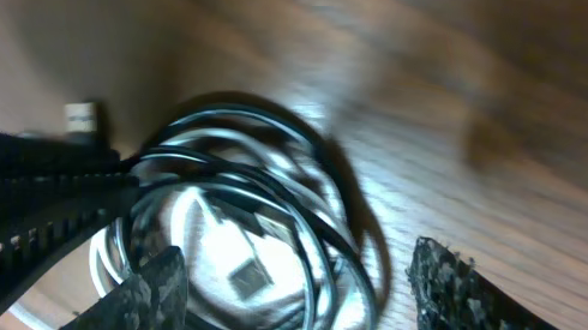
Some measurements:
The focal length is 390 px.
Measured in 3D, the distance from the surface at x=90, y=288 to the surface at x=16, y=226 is one hundred seventeen millimetres.
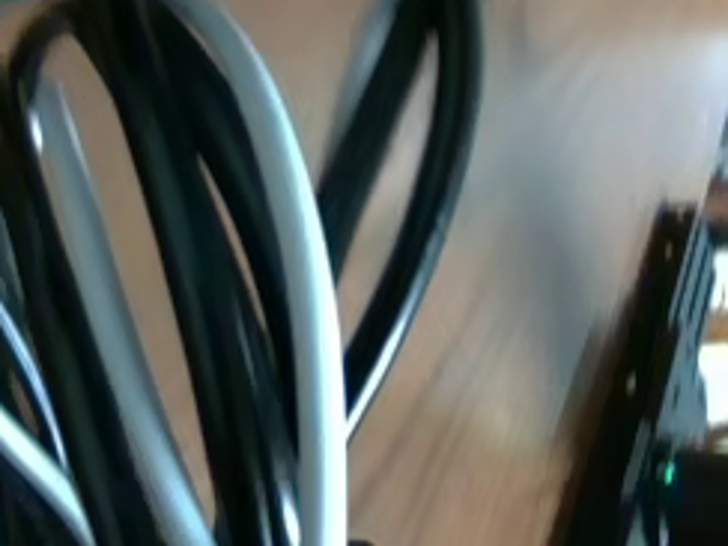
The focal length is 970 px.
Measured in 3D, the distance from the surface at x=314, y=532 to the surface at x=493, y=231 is three hundred forty-three millimetres.
